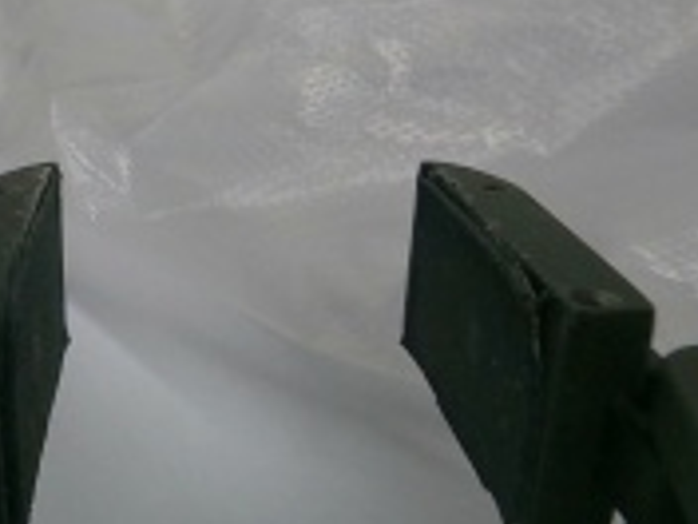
How far from the camera would you say the spot at pixel (53, 438) is (inches)? Return JSON.
=> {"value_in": 5.8}
Depth reading at the spot at pixel (644, 359) (inches)? Return JSON.
=> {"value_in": 3.1}
Is the spot at pixel (208, 307) nearer the camera than the spot at pixel (624, 426) is? Return JSON.
=> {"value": false}
Now determine: the spot at pixel (584, 351) or the spot at pixel (279, 375), which is farther from the camera? Return JSON.
=> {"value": "spot at pixel (279, 375)"}
